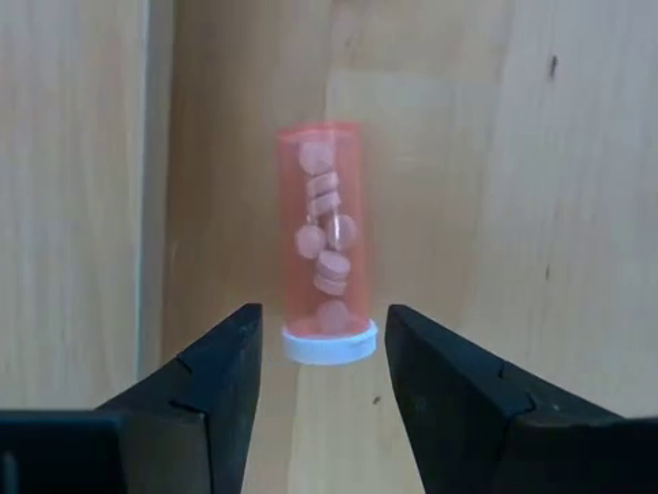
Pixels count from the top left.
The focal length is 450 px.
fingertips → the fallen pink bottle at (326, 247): 3 cm
